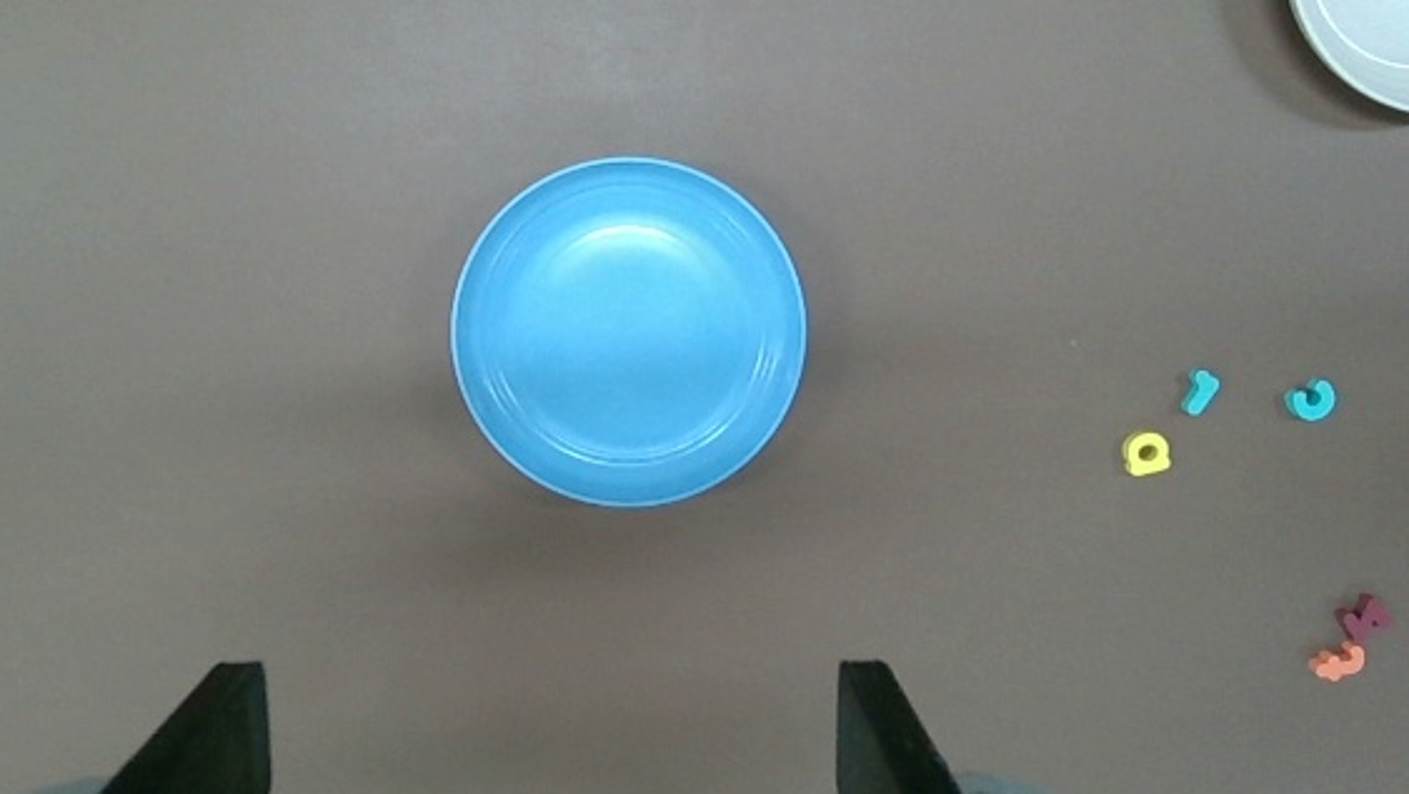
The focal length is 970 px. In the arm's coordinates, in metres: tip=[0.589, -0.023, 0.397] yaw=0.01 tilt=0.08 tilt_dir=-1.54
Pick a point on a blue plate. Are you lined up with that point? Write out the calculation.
Blue plate: pixel (626, 304)
Going straight down, the gripper lands at: (597, 309)
Offset right in the picture ≈ 0.017 m
Offset up in the picture ≈ 0.003 m
Picture right, in the arm's axes = (cos(yaw), sin(yaw)) = (cos(0.01), sin(0.01)) = (1.000, 0.010)
Picture up, in the arm's axes = (-sin(yaw), cos(yaw)) = (-0.010, 1.000)
Move = offset right × picture right + offset up × picture up = 0.017 × (1.000, 0.010) + 0.003 × (-0.010, 1.000) = (0.017, 0.003) m
Goal = tip + move = (0.589, -0.023) + (0.017, 0.003) = (0.606, -0.020) m
Length of the move = √(0.017² + 0.003²) = 0.017 m
Lined up (within 0.02 m)? 0.017 < 0.02, so yes
